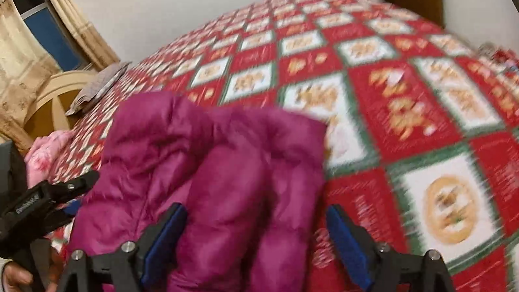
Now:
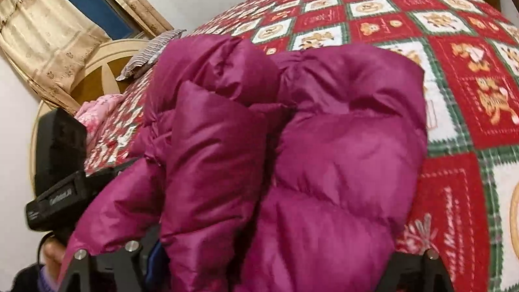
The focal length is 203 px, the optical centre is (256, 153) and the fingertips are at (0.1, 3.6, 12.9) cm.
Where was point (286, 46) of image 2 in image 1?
[223, 87]
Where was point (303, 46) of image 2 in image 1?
[237, 86]
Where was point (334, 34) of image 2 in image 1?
[265, 74]
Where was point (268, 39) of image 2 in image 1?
[207, 80]
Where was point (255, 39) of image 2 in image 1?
[195, 80]
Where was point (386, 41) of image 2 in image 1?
[309, 78]
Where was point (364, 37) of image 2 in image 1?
[289, 78]
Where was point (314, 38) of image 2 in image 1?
[247, 78]
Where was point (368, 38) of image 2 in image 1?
[293, 78]
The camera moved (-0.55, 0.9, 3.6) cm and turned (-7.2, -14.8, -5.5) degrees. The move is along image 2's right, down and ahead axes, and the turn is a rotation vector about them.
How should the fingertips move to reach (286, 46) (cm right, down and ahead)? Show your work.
Match in image 1: (223, 87)
Lens distortion: too large to triangulate
Depth by eye ~ 21.5 cm
Right of the camera ~ 3.6 cm
Down from the camera ~ -12.6 cm
From the fingertips = (right, down, depth) - fingertips = (3.6, -12.6, 21.5) - (0.1, 3.6, 12.9) = (3.5, -16.2, 8.6) cm
Between the fingers? no
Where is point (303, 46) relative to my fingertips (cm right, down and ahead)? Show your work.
Match in image 1: (237, 86)
Lens distortion: too large to triangulate
Depth by eye ~ 19.8 cm
Right of the camera ~ 5.2 cm
Down from the camera ~ -11.8 cm
From the fingertips = (right, down, depth) - fingertips = (5.2, -11.8, 19.8) - (0.1, 3.6, 12.9) = (5.1, -15.4, 6.9) cm
Between the fingers? no
